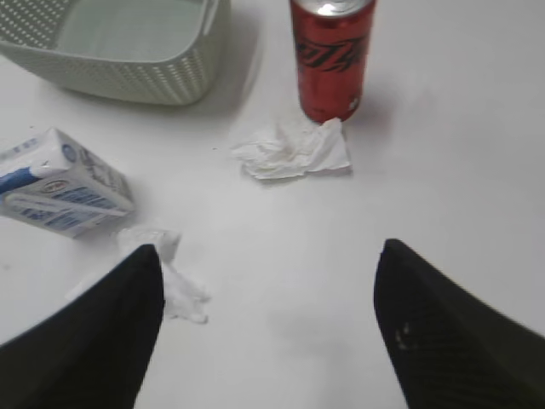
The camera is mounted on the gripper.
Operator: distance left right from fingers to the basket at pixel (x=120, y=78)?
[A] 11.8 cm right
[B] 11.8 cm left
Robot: B
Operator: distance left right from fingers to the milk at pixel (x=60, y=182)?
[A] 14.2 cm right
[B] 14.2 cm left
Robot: B
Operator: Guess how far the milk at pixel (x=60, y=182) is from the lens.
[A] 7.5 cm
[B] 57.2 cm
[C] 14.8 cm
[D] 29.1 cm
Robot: D
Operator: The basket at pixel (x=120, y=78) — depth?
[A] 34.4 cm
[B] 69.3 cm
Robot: A
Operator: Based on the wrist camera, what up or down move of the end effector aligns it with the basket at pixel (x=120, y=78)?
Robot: 1.3 cm up
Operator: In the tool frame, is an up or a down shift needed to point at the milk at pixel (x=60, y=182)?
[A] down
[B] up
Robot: A
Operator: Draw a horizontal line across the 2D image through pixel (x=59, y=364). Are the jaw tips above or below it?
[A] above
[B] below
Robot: A
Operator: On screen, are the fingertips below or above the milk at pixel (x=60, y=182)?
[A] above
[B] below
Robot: B
